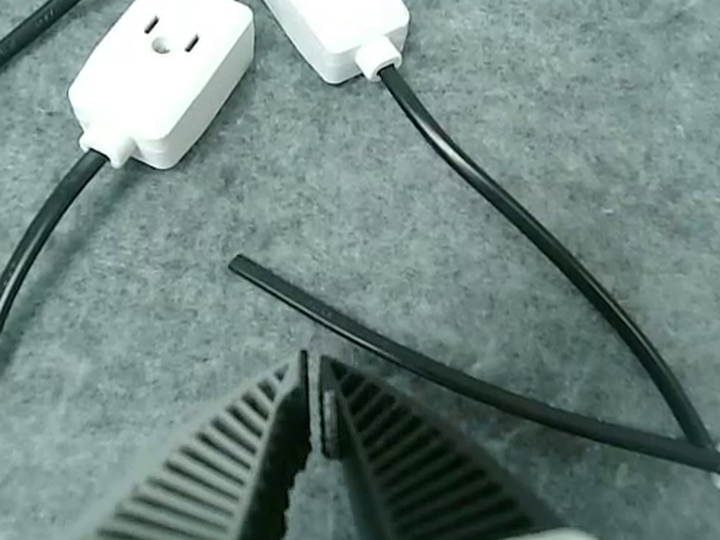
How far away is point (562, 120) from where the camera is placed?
194 millimetres

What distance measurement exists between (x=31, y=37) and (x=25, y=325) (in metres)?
0.081

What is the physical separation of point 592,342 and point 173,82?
0.125 metres

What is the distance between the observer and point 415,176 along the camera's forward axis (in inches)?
7.19

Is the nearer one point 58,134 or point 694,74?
point 58,134

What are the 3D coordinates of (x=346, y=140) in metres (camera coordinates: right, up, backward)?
(-0.004, 0.037, -0.184)

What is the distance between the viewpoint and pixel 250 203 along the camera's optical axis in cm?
17.5

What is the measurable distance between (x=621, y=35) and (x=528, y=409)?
0.128 meters

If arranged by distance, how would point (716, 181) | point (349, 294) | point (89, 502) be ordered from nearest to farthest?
1. point (89, 502)
2. point (349, 294)
3. point (716, 181)

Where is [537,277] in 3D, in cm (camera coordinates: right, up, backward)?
(4.8, -0.2, -17.5)

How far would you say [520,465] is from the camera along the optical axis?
158 mm

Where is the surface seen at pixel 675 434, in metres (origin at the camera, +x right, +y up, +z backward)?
(0.079, -0.041, -0.164)

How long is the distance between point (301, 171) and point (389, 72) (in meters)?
0.036

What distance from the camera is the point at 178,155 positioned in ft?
0.554

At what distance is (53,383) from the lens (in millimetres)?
155

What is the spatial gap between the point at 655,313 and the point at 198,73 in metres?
0.134

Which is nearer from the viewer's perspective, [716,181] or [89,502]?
[89,502]

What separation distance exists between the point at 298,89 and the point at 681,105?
117 millimetres

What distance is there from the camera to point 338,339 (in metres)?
0.164

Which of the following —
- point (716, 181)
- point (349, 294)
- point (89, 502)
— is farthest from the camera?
point (716, 181)

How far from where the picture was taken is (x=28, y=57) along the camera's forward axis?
185 mm

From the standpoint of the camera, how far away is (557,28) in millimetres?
206

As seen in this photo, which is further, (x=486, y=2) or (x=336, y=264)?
(x=486, y=2)
